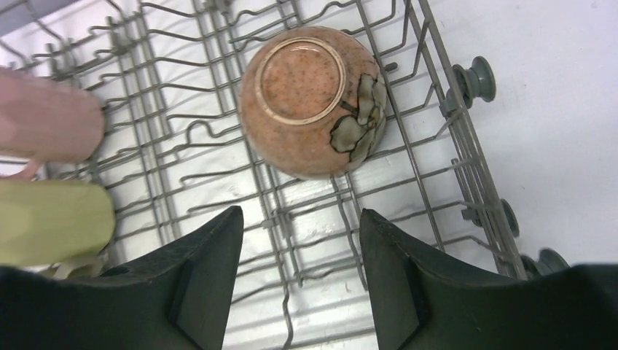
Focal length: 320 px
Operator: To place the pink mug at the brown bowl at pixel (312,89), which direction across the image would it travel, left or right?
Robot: Right.
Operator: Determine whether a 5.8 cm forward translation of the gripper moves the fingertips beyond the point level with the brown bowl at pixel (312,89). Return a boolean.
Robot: False
